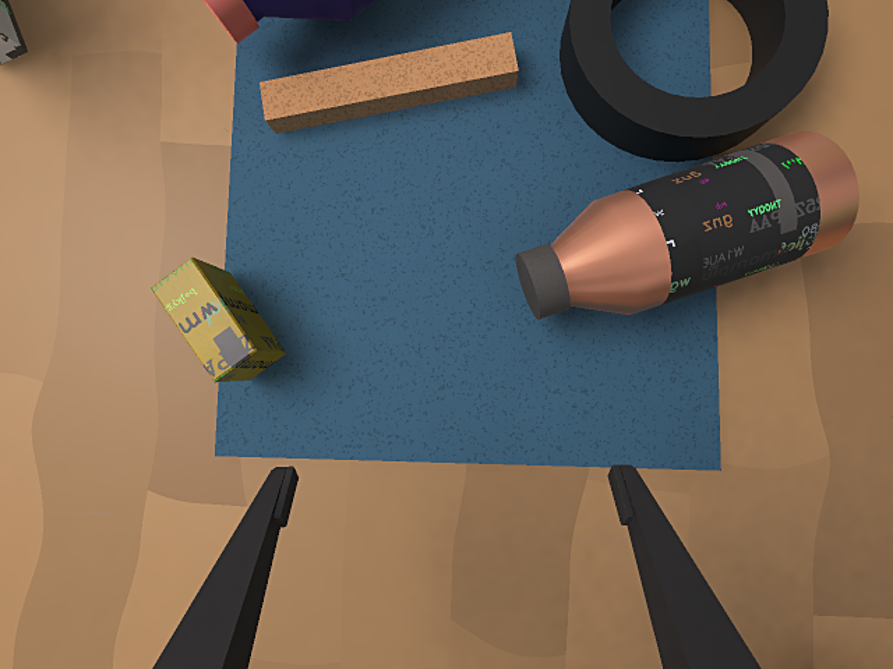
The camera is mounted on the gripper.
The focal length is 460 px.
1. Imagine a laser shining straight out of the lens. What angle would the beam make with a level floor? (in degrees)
85 degrees
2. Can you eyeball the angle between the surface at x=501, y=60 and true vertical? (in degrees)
90 degrees
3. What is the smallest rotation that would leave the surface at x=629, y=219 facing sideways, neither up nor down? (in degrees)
70 degrees
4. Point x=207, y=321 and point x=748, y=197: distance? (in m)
0.221 meters
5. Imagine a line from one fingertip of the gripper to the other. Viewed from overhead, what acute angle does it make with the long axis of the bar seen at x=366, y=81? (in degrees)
9 degrees
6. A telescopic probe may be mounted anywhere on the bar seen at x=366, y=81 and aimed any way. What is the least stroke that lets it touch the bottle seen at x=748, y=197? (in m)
0.077 meters
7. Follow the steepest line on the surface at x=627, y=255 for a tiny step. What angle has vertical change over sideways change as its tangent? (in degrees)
29 degrees
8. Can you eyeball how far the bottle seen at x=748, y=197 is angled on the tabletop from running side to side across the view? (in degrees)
18 degrees
